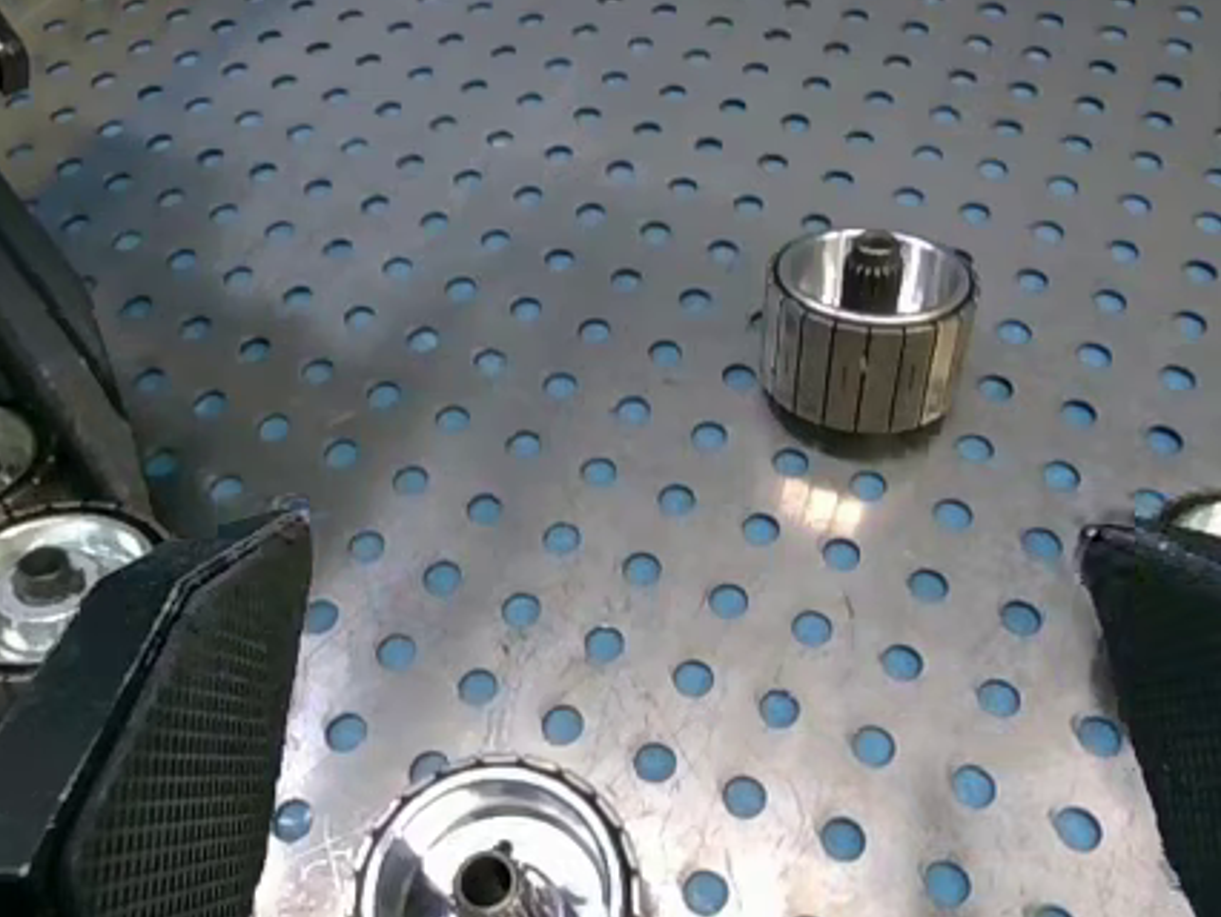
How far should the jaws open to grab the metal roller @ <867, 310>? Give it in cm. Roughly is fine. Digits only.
3
